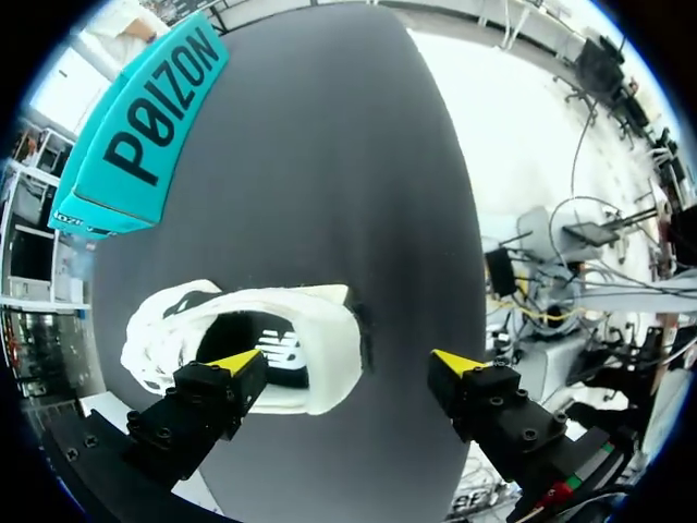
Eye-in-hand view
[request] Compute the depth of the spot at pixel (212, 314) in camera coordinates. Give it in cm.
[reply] 13.1 centimetres
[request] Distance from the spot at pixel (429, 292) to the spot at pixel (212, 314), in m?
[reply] 0.180 metres
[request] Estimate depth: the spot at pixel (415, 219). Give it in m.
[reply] 0.212 metres
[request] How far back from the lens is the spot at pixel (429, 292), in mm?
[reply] 203 millimetres
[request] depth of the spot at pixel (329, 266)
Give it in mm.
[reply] 213 millimetres
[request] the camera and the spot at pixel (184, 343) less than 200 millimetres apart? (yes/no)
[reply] Yes
